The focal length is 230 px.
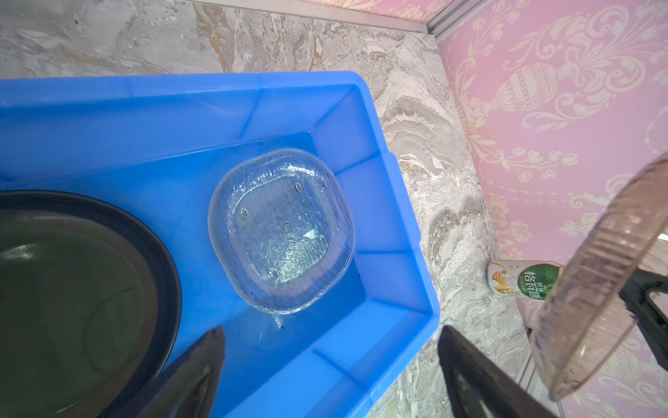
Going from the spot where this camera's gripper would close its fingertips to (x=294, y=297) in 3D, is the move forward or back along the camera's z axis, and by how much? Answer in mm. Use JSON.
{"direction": "forward", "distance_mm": 133}

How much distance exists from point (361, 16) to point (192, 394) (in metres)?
0.500

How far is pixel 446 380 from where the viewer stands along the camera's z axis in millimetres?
89

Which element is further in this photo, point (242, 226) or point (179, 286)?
point (242, 226)

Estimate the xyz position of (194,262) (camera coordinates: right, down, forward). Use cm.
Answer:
(-12.0, 4.7, 20.5)

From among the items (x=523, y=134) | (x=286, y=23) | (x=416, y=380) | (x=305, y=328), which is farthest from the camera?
(x=523, y=134)

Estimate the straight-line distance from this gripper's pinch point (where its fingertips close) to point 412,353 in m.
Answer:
0.150

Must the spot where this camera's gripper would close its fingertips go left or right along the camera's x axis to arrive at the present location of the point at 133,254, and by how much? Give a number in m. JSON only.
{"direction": "left", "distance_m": 0.136}

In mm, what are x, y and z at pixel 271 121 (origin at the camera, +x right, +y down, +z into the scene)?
(-56, -74, 220)

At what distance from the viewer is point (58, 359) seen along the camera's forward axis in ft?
0.470

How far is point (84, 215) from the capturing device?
0.495ft

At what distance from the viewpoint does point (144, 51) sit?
0.702 feet

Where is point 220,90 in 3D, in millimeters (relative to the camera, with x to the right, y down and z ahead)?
(-70, -67, 148)

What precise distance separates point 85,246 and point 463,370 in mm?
219

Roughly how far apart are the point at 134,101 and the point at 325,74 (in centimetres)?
13.5

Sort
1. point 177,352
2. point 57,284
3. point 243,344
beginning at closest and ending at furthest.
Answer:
1. point 57,284
2. point 177,352
3. point 243,344

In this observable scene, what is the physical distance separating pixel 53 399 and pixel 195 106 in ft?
0.598

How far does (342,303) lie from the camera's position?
28.1 cm

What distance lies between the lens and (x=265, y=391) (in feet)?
0.698

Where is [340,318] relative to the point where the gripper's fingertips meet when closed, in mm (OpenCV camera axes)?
(11, 73, 182)

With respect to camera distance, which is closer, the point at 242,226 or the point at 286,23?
the point at 242,226

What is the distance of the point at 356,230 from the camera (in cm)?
28.1

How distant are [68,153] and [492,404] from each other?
23.5cm

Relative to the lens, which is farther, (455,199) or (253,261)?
(455,199)

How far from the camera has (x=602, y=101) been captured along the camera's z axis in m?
0.402

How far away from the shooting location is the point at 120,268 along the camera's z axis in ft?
0.532

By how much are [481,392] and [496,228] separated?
2.085 ft
